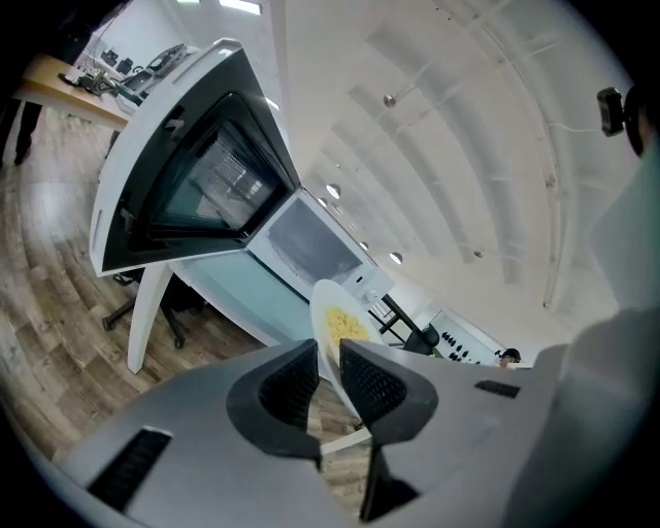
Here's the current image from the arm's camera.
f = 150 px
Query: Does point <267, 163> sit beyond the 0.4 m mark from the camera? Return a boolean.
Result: False
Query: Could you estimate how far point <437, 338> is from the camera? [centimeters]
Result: 149.0 cm.
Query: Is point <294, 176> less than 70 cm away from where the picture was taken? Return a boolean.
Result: True
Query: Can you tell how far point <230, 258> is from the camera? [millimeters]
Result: 350 mm.
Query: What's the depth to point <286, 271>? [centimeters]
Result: 47.1 cm.
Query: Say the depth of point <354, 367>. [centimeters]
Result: 9.1 cm.
